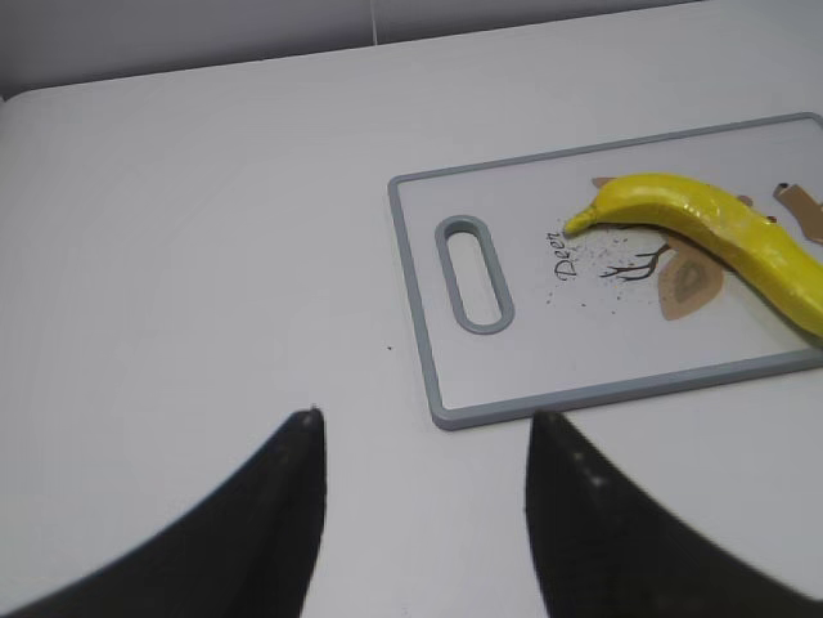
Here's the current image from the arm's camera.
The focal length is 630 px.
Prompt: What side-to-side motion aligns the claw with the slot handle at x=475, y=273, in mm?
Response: Right by 39 mm

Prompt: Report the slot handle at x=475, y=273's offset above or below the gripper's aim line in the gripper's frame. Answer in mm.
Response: Down by 73 mm

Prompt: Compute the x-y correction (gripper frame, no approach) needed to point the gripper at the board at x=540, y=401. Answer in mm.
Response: Right by 72 mm, down by 121 mm

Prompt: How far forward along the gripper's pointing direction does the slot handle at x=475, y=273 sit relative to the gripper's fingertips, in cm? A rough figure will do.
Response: 33 cm

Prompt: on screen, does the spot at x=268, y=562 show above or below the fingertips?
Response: Below

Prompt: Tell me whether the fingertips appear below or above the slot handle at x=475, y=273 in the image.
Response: Below

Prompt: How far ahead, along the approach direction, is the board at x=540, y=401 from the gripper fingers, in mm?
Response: 230 mm

